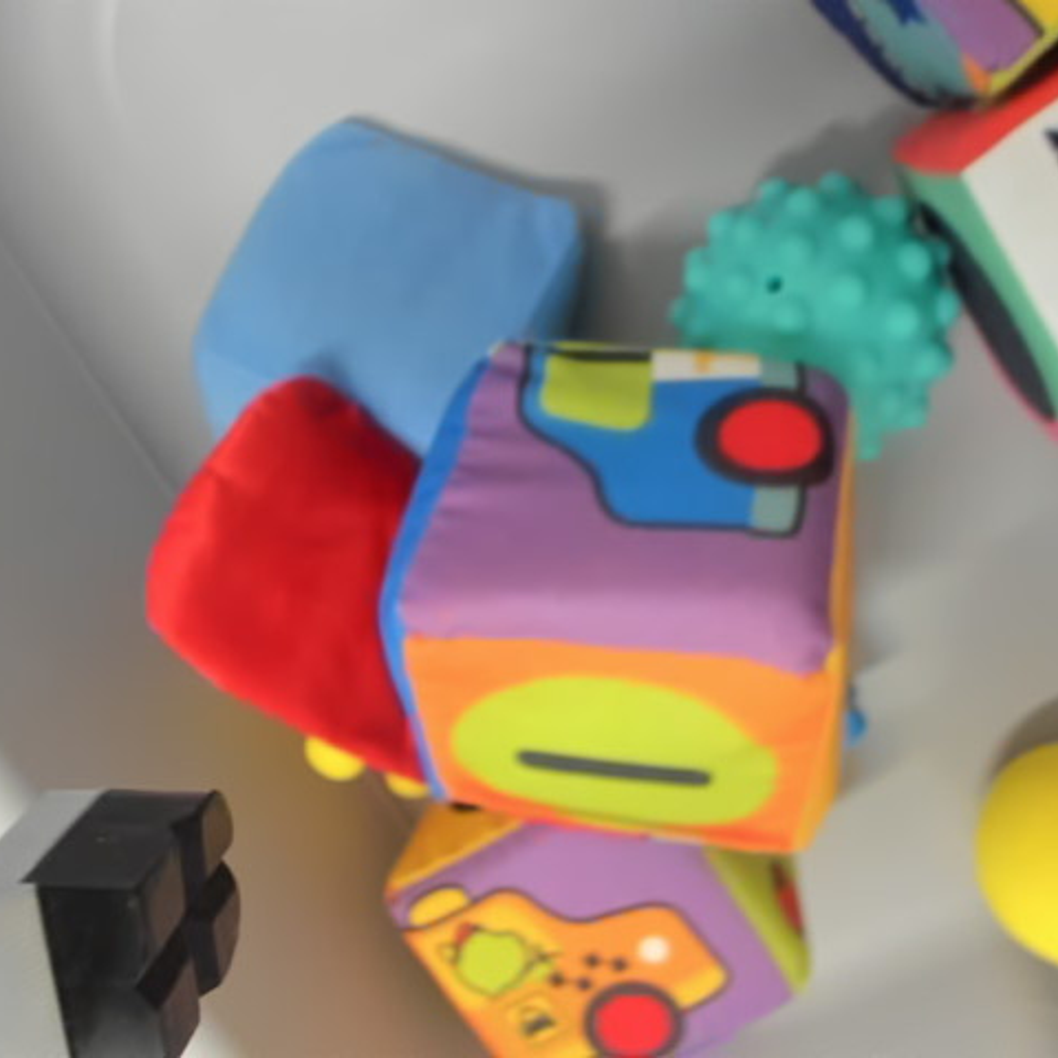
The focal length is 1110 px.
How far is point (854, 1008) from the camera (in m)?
0.366
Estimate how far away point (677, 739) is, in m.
0.210
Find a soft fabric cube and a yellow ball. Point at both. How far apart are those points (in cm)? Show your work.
Soft fabric cube: pixel (574, 942), depth: about 26.7 cm
Yellow ball: pixel (1054, 869), depth: about 29.6 cm
Gap in the image plane: about 12.4 cm
Depth gap = 29.6 - 26.7 = 2.9 cm
Straight-line distance = sqrt(gap in the image plane^2 + depth gap^2) = sqrt(12.4^2 + 2.9^2) = 12.7 cm
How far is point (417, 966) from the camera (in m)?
0.302
